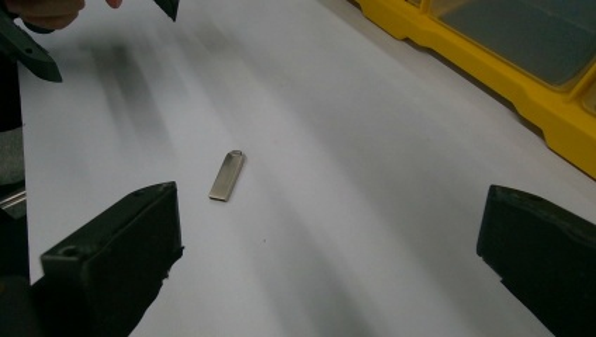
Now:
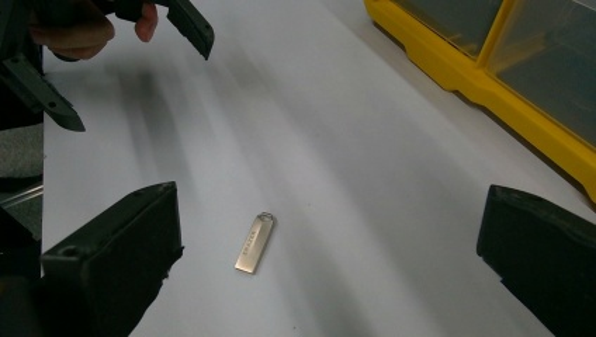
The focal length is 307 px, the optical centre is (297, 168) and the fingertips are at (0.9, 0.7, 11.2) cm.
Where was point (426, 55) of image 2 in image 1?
[378, 9]
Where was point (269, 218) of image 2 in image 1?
[238, 154]
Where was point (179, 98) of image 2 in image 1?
[152, 65]
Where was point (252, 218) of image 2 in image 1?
[223, 156]
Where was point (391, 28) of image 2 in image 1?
out of view
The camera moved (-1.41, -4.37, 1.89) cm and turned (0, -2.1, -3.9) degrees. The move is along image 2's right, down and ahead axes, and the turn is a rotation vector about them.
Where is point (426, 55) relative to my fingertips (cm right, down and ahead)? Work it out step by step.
Same point in image 1: (378, 9)
Lens distortion: small
Corrected for the turn = (378, 9) rotated by (0, 2.1, 3.9) degrees = (401, 14)
Parallax in y = 14 − 55 = -41 px
Pixels from centre = 14 − 168 = -154 px
Depth = (focal length × move down − pixels from centre × move ahead) / parallax = (307 × (-4.37) − (-154) × 1.89) / (-41) = (-1341.59 − (-291.06)) / (-41) = -1050.53 / (-41) = 25.6 cm
Right of the camera ≈ 10.9 cm
Down from the camera ≈ -9.5 cm
Offset = (right, down, depth) − fingertips = (10.9, -9.5, 25.6) − (0.9, 0.7, 11.2) = (10.0, -10.2, 14.4) cm
Between the fingers? no
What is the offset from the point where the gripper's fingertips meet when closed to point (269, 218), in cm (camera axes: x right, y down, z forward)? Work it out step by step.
Same point in image 1: (238, 154)
Lens distortion: small
Corrected for the turn = (238, 154) rotated by (0, 2.1, 3.9) degrees = (251, 151)
Parallax in y = 151 − 218 = -67 px
Pixels from centre = 151 − 168 = -17 px
Depth = (focal length × move down − pixels from centre × move ahead) / parallax = (307 × (-4.37) − (-17) × 1.89) / (-67) = (-1341.59 − (-32.13)) / (-67) = -1309.46 / (-67) = 19.5 cm
Right of the camera = (x − centre x) × depth / focal length = (269 − 297) × 19.5 / 307 = -1.8 cm
Down from the camera = (y − centre y) × depth / focal length = (218 − 168) × 19.5 / 307 = 3.2 cm
Offset = (right, down, depth) − fingertips = (-1.8, 3.2, 19.5) − (0.9, 0.7, 11.2) = (-2.7, 2.5, 8.3) cm
Between the fingers? no
